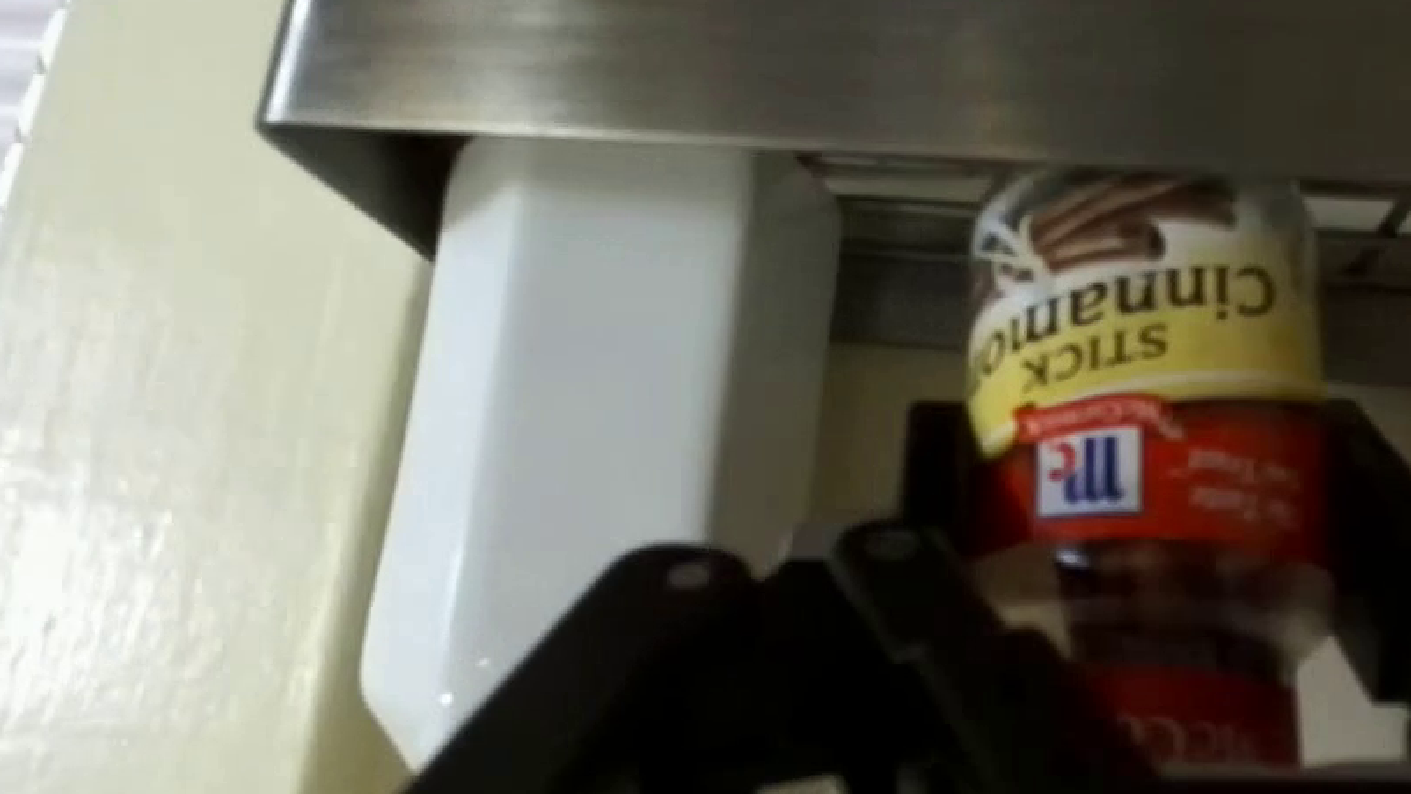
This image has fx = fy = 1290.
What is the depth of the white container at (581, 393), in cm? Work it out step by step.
Actual span ≈ 5.7 cm
Edge pixels: (406, 427), (810, 505)
Span in the image = √((810 - 406)² + (505 - 427)²) = 411 px
Distance from the camera = focal length · actual span / span in the image = 1290 · 5.7 / 411 = 17.9 cm
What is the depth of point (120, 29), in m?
0.241
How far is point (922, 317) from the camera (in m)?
0.233
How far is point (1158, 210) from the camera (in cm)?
15.0
